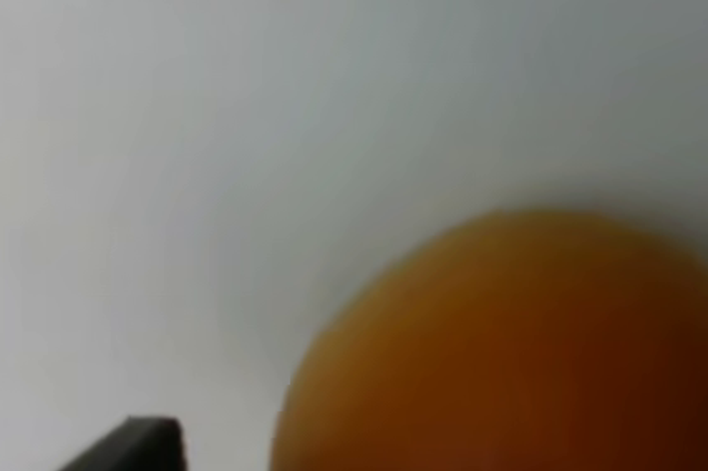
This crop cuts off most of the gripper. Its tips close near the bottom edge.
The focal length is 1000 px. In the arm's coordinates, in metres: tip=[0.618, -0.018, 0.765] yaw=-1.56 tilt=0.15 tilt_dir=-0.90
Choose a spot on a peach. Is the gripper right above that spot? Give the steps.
Peach: at (536, 417)
Where the gripper would land: (539, 461)
Gap right in the image ≈ -0.003 m
Gap up in the image ≈ 0.013 m
Image right, in the arm's axes = (cos(yaw), sin(yaw)) = (cos(-1.56), sin(-1.56)) = (0.011, -1.000)
Image up, in the arm's axes = (-sin(yaw), cos(yaw)) = (1.000, 0.011)
Move = gap right × image right + gap up × image up = -0.003 × (0.011, -1.000) + 0.013 × (1.000, 0.011) = (0.013, 0.003) m
Target = tip + move = (0.618, -0.018) + (0.013, 0.003) = (0.631, -0.015) m
Length of the move = √(0.013² + 0.003²) = 0.013 m
Lined up (within 0.02 m)? 0.013 < 0.02, so yes
